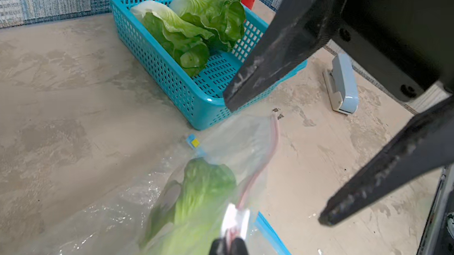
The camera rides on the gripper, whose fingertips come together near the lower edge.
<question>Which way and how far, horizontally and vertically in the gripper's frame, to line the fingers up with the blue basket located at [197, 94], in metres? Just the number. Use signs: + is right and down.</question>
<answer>(-0.045, 0.087)</answer>
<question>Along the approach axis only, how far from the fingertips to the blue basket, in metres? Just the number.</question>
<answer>0.279</answer>
